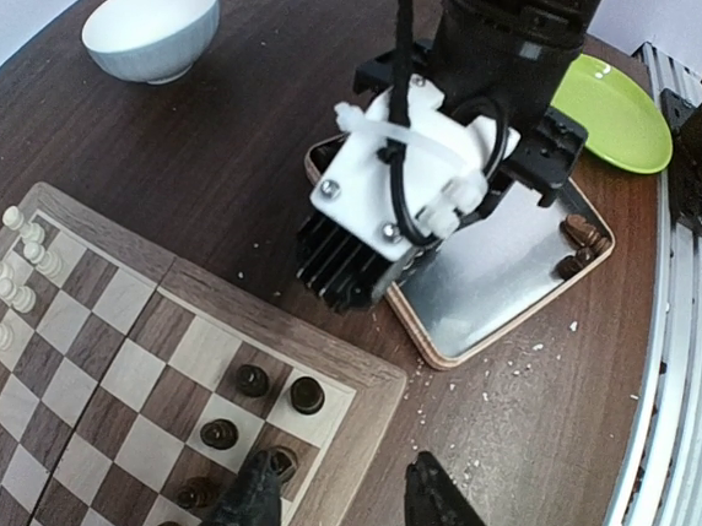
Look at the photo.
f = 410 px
Prompt: Is the dark pawn near (x=307, y=395) nearer to the camera than the white bowl, or the other way round?
Response: the dark pawn

Prompt: Does a 40 mm opening suffice to grasp the dark pawn near (x=307, y=395) across its width? Reply YES or NO.
Response: YES

